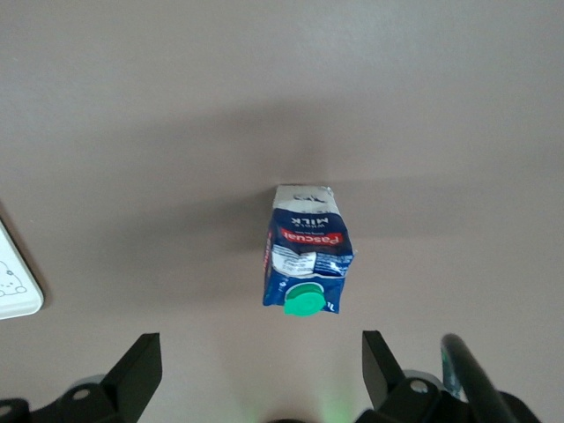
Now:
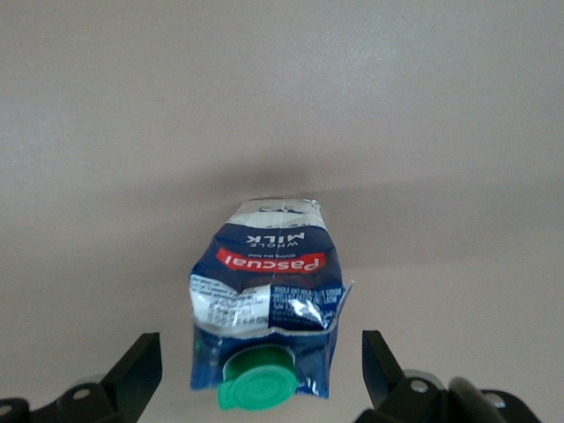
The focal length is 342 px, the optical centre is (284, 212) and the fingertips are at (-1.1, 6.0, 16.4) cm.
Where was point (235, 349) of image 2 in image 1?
[294, 283]
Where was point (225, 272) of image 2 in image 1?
[287, 242]
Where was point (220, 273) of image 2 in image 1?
[286, 243]
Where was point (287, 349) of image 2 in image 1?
[321, 285]
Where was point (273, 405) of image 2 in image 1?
[310, 314]
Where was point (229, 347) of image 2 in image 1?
[292, 282]
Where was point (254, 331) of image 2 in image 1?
[306, 275]
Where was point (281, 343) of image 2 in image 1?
[318, 282]
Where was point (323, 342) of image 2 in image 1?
[340, 282]
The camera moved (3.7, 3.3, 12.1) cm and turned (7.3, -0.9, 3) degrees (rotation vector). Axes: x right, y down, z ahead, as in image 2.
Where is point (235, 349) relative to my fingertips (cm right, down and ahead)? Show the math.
Same point in image 1: (294, 283)
Lens distortion: small
Without the rotation = (294, 283) rotated by (-7.3, 0.9, -3) degrees = (305, 329)
Parallax in x = 305 - 235 = 70 px
Pixels from centre = 305 - 284 = 21 px
Depth = (focal length · move right - pixels from centre · move ahead) / parallax = (342 · 3.7 - 21 · 12.1) / 70 = (1265.4 - 254.1) / 70 = 1011.3 / 70 = 14.4 cm
Right of the camera = (x - centre x) · depth / focal length = (235 - 284) · 14.4 / 342 = -2.1 cm
Down from the camera = (y - centre y) · depth / focal length = (349 - 212) · 14.4 / 342 = 5.8 cm
From the fingertips = (right, down, depth) - fingertips = (-2.1, 5.8, 14.4) - (-1.1, 6.0, 16.4) = (-1.0, -0.2, -2.0) cm
Between the fingers? yes
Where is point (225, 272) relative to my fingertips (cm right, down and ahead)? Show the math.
Same point in image 1: (287, 242)
Lens distortion: small
Without the rotation = (287, 242) rotated by (-7.3, 0.9, -3) degrees = (295, 286)
Parallax in x = 295 - 225 = 70 px
Pixels from centre = 295 - 284 = 11 px
Depth = (focal length · move right - pixels from centre · move ahead) / parallax = (342 · 3.7 - 11 · 12.1) / 70 = (1265.4 - 133.1) / 70 = 1132.3 / 70 = 16.2 cm
Right of the camera = (x - centre x) · depth / focal length = (225 - 284) · 16.2 / 342 = -2.8 cm
Down from the camera = (y - centre y) · depth / focal length = (272 - 212) · 16.2 / 342 = 2.8 cm
From the fingertips = (right, down, depth) - fingertips = (-2.8, 2.8, 16.2) - (-1.1, 6.0, 16.4) = (-1.7, -3.2, -0.2) cm
Between the fingers? no
